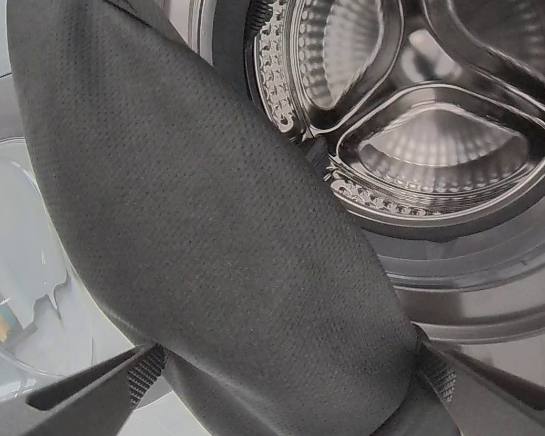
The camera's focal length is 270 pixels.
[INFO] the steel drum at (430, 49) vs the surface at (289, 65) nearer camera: The steel drum at (430, 49)
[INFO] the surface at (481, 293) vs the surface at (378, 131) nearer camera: The surface at (481, 293)
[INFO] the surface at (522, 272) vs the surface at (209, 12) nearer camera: The surface at (522, 272)
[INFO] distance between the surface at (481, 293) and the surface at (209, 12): 313 mm
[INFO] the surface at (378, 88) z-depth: 401 mm
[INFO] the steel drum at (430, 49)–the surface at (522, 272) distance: 336 mm
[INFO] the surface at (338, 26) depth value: 397 mm
